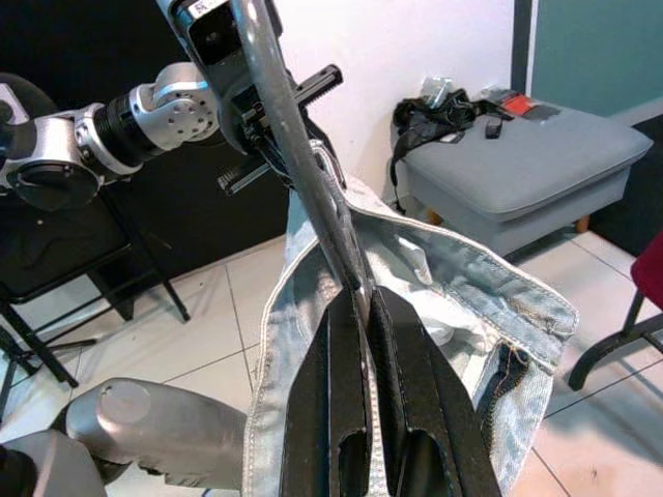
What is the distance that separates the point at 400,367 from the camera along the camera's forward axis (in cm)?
7.5

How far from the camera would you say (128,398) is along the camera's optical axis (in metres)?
0.43

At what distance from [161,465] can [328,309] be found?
456 mm

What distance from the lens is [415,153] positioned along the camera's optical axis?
1126 mm

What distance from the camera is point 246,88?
0.833 feet

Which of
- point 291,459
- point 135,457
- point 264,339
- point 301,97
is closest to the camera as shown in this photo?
point 291,459

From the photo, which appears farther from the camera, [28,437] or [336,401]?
[28,437]

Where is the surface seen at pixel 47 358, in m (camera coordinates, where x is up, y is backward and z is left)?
(-0.334, -1.209, 0.820)

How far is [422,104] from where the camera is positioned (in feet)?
3.81

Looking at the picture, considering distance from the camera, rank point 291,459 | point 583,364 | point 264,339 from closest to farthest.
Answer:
point 291,459, point 264,339, point 583,364

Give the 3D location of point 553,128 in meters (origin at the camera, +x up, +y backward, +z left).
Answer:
(0.289, -1.055, -0.562)

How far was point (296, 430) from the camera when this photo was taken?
2.63 inches

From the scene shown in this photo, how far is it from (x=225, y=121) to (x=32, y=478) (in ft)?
1.03

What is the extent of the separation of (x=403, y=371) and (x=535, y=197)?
0.99 meters

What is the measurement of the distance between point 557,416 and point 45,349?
134.9cm

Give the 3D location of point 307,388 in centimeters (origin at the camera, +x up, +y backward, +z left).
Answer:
(-2.5, -7.3, 0.4)

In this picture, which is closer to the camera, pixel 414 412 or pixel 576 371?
pixel 414 412

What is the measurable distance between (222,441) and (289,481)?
1.602ft

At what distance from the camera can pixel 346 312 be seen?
8.8 centimetres

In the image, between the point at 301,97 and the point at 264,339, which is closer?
the point at 264,339

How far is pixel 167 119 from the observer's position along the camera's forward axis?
0.34 metres

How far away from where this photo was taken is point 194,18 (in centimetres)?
22.7
